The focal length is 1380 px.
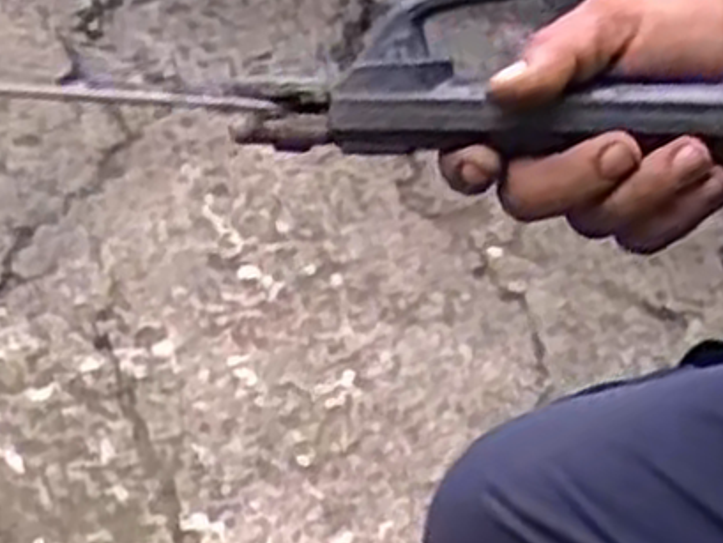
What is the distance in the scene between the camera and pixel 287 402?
0.854 meters

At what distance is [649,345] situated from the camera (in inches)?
39.24

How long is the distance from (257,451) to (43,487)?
123 millimetres

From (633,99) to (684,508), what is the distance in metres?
0.191

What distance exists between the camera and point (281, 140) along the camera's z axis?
0.517 m

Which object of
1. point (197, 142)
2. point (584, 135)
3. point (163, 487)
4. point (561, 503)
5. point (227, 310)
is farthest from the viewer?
point (197, 142)

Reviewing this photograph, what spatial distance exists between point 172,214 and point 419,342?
7.89 inches

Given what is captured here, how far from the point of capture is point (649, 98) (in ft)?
1.602

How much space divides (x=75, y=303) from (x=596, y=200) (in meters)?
0.478

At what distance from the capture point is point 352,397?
0.872 meters

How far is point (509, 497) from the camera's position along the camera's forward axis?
64.1cm

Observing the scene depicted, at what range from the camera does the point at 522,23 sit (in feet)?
4.387

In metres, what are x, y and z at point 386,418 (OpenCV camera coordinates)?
(0.016, 0.091, 0.863)

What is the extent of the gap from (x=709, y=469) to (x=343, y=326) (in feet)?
1.239

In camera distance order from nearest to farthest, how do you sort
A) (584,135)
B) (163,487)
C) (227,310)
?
(584,135), (163,487), (227,310)

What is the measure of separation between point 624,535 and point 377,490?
24.6 centimetres

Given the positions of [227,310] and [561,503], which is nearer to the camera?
[561,503]

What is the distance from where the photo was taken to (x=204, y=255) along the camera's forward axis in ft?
3.136

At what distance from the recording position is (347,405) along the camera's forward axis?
86.5 centimetres

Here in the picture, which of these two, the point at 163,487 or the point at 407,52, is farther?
the point at 163,487

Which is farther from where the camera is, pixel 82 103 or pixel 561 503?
pixel 82 103

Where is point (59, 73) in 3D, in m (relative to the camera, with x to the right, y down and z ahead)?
(-0.244, -0.160, 1.135)

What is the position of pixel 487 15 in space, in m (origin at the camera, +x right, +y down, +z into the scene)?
(0.119, -0.244, 1.308)
